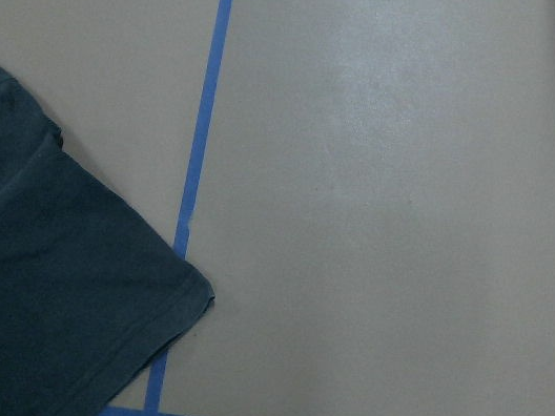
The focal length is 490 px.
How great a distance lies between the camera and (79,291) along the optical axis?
33.9 centimetres

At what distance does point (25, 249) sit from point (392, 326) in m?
0.258

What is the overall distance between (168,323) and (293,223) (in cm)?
10.8

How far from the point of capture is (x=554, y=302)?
31.4 centimetres

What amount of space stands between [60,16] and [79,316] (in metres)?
0.233

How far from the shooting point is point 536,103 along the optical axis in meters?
0.345

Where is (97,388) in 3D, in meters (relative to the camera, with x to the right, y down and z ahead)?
(-0.118, 0.119, 0.324)

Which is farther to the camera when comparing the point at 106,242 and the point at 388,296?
the point at 106,242

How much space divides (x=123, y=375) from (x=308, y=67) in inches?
9.93

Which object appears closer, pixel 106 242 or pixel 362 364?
pixel 362 364

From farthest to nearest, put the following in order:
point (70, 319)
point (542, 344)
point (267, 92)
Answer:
point (267, 92) > point (70, 319) > point (542, 344)

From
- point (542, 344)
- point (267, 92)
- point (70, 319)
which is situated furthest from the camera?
point (267, 92)

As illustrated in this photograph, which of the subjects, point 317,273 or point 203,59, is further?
point 203,59

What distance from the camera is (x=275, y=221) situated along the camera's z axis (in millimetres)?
341

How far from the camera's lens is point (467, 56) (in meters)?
0.357

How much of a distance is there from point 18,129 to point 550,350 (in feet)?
1.324

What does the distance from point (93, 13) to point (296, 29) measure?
160mm

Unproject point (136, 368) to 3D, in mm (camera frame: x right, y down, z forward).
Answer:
(-93, 106, 324)

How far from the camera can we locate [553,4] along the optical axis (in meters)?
0.361

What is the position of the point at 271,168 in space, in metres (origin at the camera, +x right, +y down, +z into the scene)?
(-0.004, -0.028, 0.350)

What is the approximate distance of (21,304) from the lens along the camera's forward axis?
0.339m

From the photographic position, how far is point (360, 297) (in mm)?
325

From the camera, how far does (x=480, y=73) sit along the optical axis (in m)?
0.353
